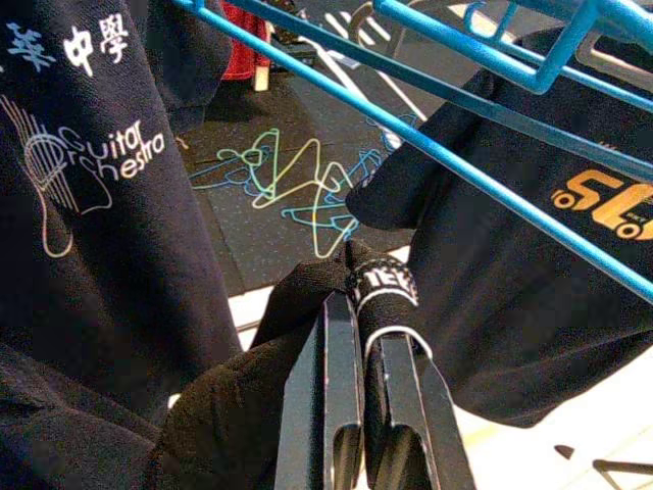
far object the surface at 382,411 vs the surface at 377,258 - the surface at 377,258
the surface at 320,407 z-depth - 0.068 meters
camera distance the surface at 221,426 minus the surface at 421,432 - 0.046 meters
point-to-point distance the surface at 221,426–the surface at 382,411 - 0.060 meters
